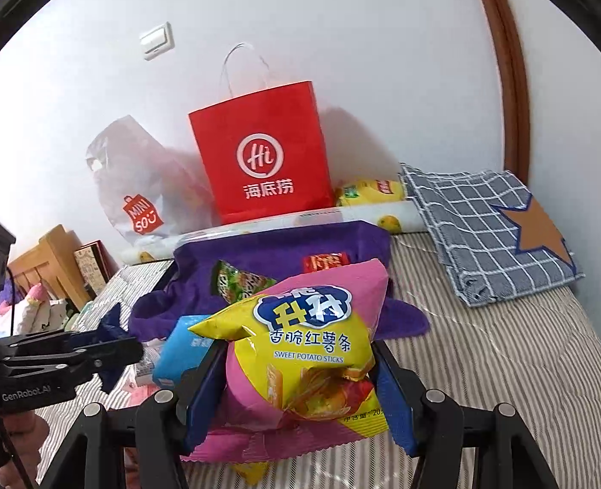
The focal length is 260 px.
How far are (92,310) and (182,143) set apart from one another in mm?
438

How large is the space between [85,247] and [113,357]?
0.90m

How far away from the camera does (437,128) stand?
1.624ft

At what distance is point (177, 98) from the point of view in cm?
51.2

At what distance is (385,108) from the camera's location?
49.5cm

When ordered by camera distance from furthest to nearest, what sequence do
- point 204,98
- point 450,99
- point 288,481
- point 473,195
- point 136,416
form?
point 204,98 → point 450,99 → point 473,195 → point 288,481 → point 136,416

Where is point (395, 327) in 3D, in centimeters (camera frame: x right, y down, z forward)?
(10.0, 8.4, 25.4)

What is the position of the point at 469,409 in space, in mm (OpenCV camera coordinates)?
(57, 52, 61)

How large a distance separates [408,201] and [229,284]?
33.2cm

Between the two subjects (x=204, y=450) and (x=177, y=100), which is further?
(x=177, y=100)

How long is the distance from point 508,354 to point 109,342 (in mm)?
359

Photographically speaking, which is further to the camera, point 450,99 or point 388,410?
point 450,99

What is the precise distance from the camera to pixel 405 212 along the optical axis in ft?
1.38

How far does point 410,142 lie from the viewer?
20.54 inches

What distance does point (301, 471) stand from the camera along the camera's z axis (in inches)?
5.97

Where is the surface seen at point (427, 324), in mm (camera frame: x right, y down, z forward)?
(139, 84, 254)

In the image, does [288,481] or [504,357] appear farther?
[504,357]

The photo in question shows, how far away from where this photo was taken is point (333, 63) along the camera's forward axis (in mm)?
457

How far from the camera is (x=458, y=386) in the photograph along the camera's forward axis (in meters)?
0.19

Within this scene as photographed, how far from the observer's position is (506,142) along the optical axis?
1.503ft

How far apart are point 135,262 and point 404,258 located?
1.814 ft

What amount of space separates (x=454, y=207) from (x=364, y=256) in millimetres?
198

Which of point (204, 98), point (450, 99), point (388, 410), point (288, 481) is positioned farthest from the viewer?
point (204, 98)
